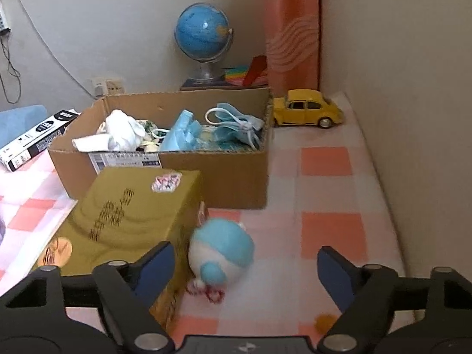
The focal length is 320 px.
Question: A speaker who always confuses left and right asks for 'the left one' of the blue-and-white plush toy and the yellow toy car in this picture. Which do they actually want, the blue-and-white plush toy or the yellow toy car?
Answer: The yellow toy car.

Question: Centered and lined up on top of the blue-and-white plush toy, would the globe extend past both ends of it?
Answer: Yes.

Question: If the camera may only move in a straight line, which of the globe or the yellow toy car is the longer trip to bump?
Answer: The globe.

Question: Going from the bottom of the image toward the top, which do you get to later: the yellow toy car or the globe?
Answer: The globe.

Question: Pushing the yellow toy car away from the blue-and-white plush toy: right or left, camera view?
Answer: Right.

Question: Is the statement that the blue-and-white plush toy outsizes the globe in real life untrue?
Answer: Yes.

